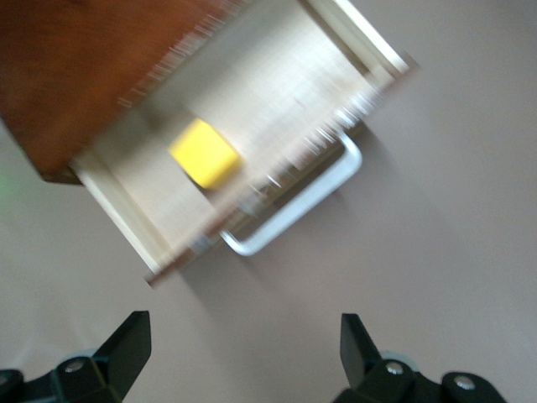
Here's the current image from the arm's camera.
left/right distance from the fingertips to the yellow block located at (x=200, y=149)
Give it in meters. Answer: 0.060 m left
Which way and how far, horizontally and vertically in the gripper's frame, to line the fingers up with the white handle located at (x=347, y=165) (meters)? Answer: 0.102 m right and 0.077 m up
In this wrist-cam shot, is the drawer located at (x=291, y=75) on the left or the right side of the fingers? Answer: right
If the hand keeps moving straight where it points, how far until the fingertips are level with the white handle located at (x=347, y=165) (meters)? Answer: approx. 0.222 m
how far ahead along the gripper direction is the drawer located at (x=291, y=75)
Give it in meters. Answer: approx. 0.225 m
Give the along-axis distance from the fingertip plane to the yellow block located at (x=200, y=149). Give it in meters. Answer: approx. 0.184 m
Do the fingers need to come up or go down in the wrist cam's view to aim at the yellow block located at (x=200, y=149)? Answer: up
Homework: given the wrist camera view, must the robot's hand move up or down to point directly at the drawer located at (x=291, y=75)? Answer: up
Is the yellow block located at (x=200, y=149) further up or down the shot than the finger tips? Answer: up
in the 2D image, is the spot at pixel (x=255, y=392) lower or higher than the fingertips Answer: lower
